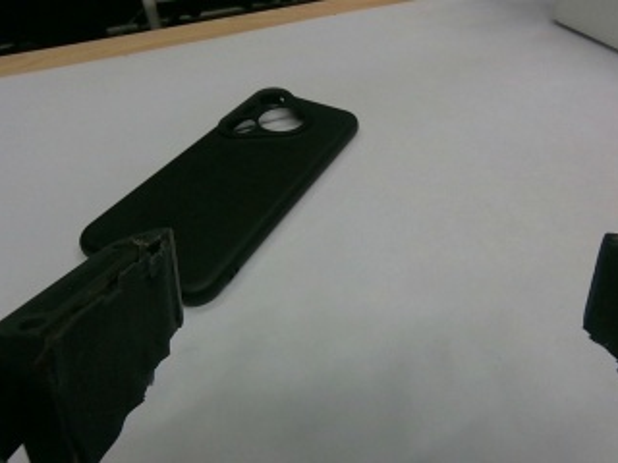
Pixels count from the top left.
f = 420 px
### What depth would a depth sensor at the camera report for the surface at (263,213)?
21.2 cm.

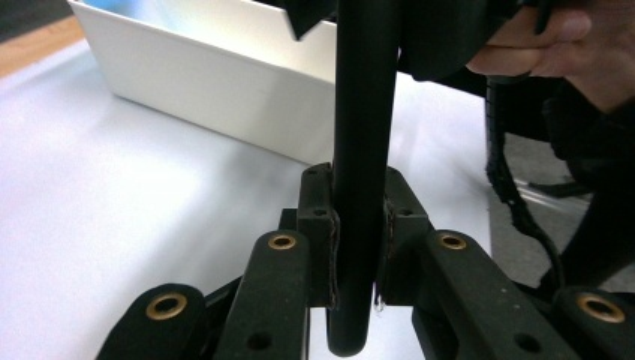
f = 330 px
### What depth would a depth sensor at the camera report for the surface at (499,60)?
15.9 cm.

